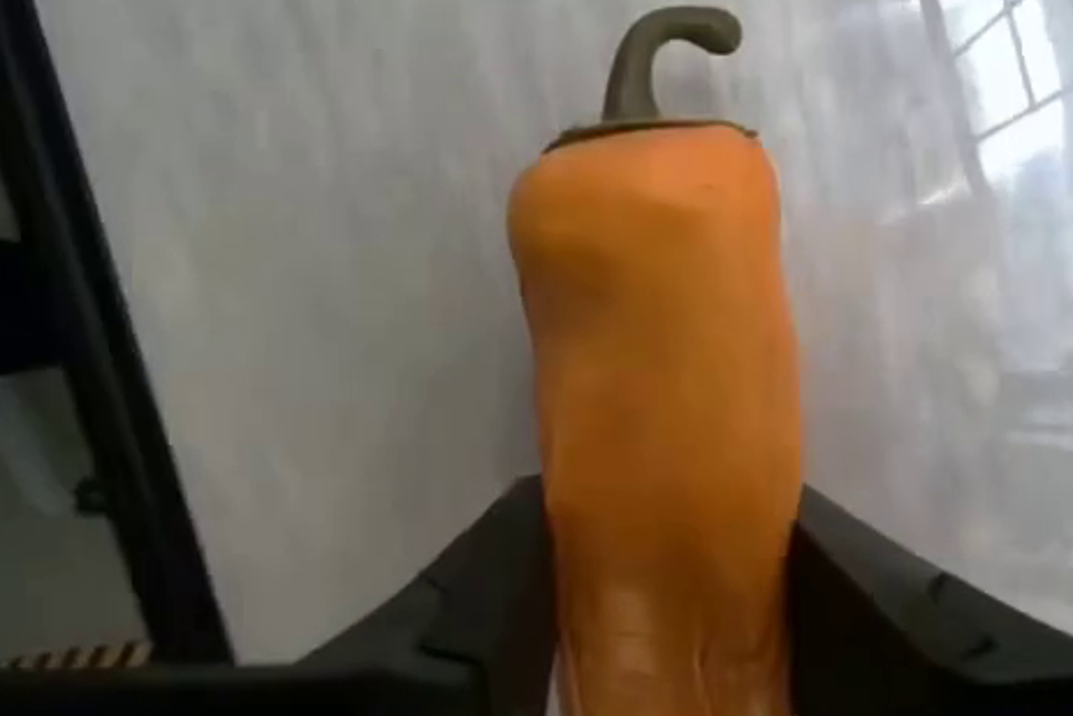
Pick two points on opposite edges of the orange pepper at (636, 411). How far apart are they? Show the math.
Physical size ≈ 3.0 cm
Edges: (542, 422), (797, 394)
Size in the image = √((797 - 542)² + (422 - 394)²) = 257 px
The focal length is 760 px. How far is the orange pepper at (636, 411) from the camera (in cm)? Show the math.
Depth = focal length · physical size / size in the image = 760 · 3.0 / 257 = 8.9 cm
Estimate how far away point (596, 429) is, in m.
0.087
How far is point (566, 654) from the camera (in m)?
0.094
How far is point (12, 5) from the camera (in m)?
0.143
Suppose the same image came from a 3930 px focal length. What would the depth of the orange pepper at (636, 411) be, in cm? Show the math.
Depth = focal length · physical size / size in the image = 3930 · 3.0 / 257 = 45.9 cm
